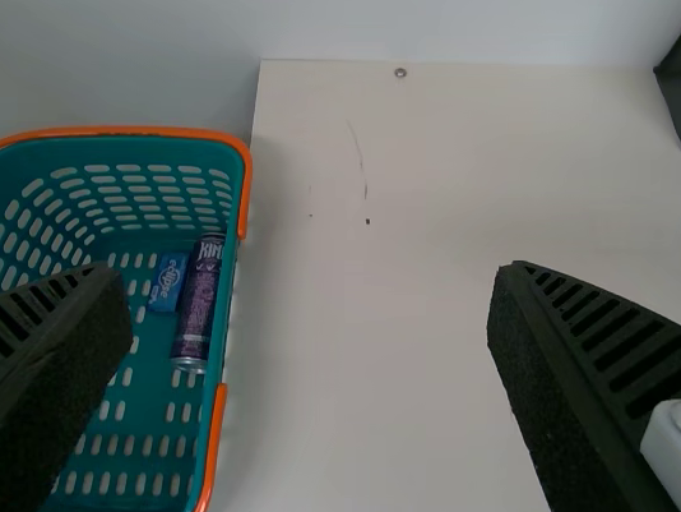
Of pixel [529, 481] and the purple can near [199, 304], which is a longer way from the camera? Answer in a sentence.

It would be the purple can near [199, 304].

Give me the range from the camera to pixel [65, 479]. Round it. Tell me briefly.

About 21 inches.

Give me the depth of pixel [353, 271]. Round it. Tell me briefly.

About 19 inches from the camera.

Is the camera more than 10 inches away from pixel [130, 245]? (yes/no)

Yes.

